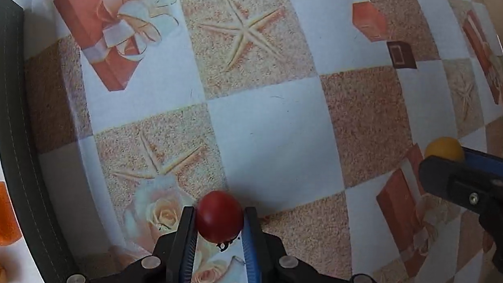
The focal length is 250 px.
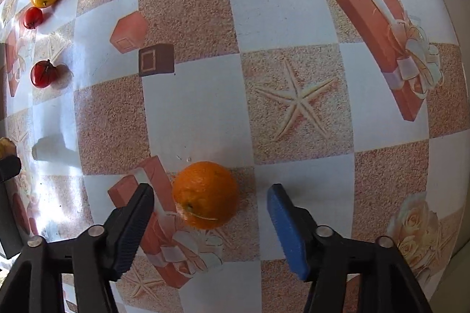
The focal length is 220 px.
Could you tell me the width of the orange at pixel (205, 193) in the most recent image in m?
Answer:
0.038
